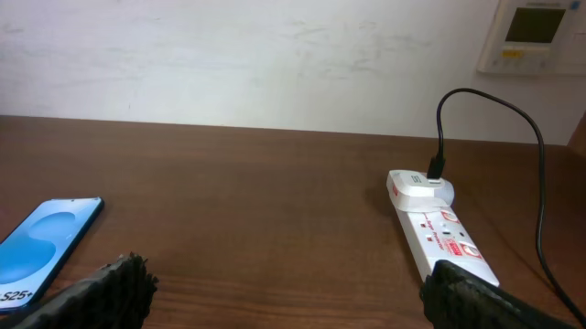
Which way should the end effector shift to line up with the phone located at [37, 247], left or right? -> I'm going with left.
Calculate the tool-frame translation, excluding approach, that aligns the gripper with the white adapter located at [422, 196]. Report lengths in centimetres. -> Move the gripper 15.2 centimetres right and 10.6 centimetres down.
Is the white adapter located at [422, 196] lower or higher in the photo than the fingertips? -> In the photo, the white adapter located at [422, 196] appears higher than the fingertips.
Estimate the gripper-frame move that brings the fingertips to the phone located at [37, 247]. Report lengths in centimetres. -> The TCP reaches the phone located at [37, 247] after a tool-frame translation of 26.4 centimetres left, 13.5 centimetres down and 16.9 centimetres forward.
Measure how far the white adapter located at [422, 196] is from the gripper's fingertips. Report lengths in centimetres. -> 29.3 centimetres, roughly.
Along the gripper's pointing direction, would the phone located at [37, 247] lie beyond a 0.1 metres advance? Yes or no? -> Yes.
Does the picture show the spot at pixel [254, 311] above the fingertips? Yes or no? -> No.
